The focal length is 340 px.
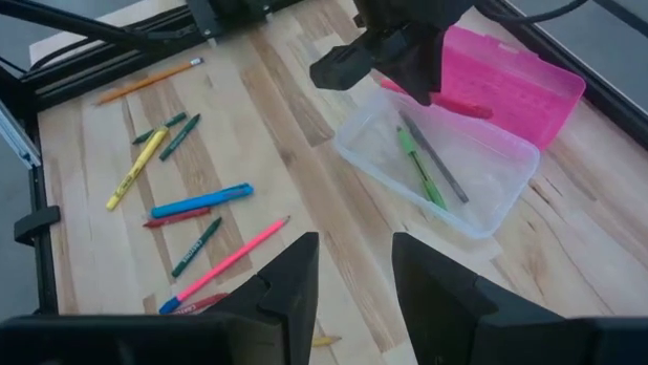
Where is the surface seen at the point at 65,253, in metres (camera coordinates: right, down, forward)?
(-0.334, 0.091, 0.433)

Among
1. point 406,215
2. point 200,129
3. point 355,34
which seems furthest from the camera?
point 355,34

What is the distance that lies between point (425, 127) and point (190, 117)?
1.123ft

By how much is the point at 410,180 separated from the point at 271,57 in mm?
307

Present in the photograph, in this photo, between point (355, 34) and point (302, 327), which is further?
point (355, 34)

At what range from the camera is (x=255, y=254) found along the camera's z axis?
407 millimetres

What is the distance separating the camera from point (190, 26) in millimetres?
578

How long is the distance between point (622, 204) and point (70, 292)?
66.3cm

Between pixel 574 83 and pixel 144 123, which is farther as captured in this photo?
pixel 144 123

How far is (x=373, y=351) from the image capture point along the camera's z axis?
0.347m

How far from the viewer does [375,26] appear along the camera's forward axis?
28.4 centimetres

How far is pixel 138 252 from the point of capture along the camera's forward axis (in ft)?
1.389

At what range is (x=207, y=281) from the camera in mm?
395

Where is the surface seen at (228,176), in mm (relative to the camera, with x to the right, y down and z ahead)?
(-129, -8, 459)

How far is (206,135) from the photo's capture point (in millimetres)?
494

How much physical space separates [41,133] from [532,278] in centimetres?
71.4

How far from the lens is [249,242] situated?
41.4cm

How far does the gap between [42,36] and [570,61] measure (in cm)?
89.4

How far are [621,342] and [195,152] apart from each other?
1.639 ft

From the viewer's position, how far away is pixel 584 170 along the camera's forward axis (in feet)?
1.352

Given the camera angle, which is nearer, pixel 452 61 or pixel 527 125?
pixel 527 125

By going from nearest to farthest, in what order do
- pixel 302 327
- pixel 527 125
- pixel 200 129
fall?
pixel 302 327 < pixel 527 125 < pixel 200 129

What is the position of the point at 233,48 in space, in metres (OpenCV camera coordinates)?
(-0.152, -0.224, 0.571)
